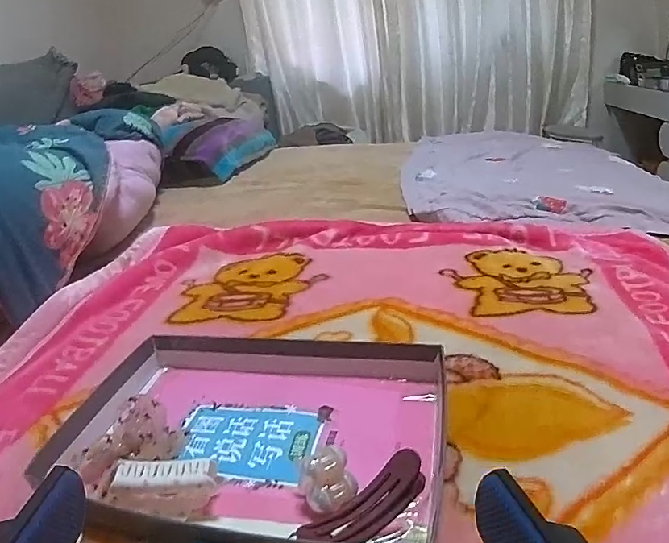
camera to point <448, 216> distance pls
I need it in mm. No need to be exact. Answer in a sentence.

From where the picture was taken, point <448, 216> is about 859 mm away.

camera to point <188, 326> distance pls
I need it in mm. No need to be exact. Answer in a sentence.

From where the picture was taken, point <188, 326> is about 590 mm away.

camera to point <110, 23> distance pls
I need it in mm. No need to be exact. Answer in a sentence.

From where the picture was taken, point <110, 23> is about 2508 mm away.

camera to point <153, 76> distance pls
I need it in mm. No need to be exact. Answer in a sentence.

From where the picture was taken, point <153, 76> is about 2604 mm away.

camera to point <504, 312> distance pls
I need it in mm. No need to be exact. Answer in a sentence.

From where the picture was taken, point <504, 312> is about 559 mm away.

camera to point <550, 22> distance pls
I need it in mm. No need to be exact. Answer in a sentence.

From where the picture was taken, point <550, 22> is about 2408 mm away.

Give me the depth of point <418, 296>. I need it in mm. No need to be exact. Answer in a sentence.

From the look of it, point <418, 296> is 618 mm from the camera.

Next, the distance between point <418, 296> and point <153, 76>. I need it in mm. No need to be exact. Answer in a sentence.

The segment joining point <418, 296> and point <153, 76> has a length of 2580 mm.

